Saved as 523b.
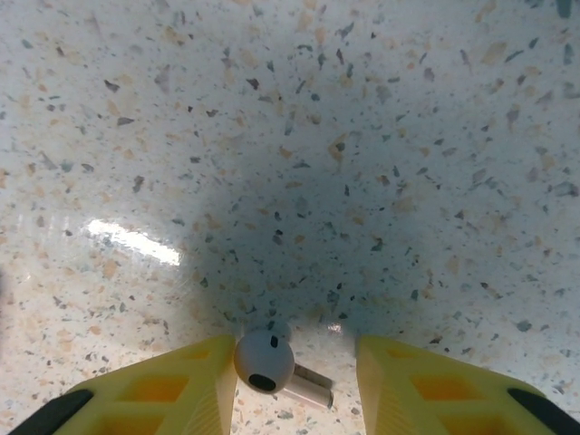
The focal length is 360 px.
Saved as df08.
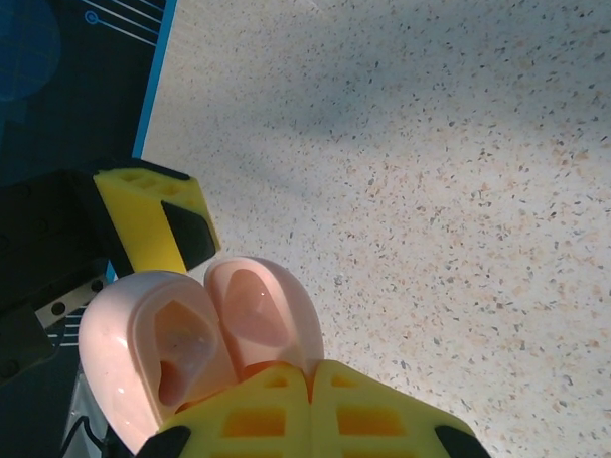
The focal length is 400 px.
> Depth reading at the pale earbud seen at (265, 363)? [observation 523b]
Approximately 0.083 metres.
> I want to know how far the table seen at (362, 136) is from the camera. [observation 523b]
The depth is 0.078 metres.
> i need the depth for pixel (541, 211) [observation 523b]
0.082 metres from the camera.
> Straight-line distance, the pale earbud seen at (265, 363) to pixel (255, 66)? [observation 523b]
My estimate is 0.066 metres.
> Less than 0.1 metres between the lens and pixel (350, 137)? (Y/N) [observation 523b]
Y
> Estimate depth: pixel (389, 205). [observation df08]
The camera is 0.254 metres from pixel (389, 205).
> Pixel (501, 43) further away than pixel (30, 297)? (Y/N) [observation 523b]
N
